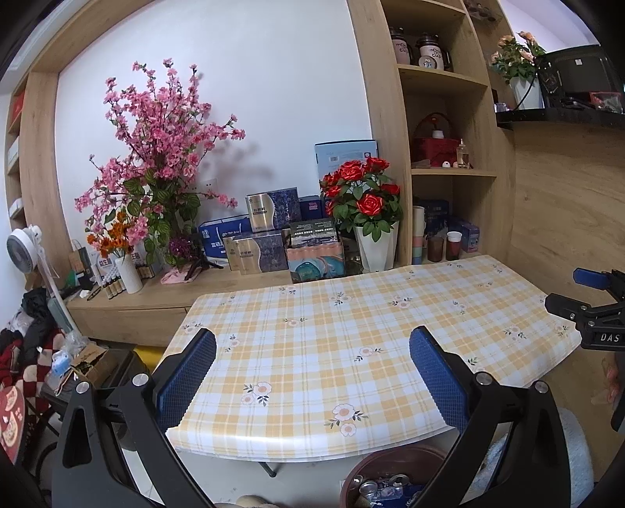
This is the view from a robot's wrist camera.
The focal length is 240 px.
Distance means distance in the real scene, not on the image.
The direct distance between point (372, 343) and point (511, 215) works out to 0.847 m.
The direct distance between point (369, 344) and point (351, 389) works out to 0.135 m.
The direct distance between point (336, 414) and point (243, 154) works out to 1.076 m.
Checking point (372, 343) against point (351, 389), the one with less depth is point (351, 389).
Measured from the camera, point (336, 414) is 0.364 m away.
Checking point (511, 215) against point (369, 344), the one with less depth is point (369, 344).
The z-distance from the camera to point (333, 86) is 0.899 m.
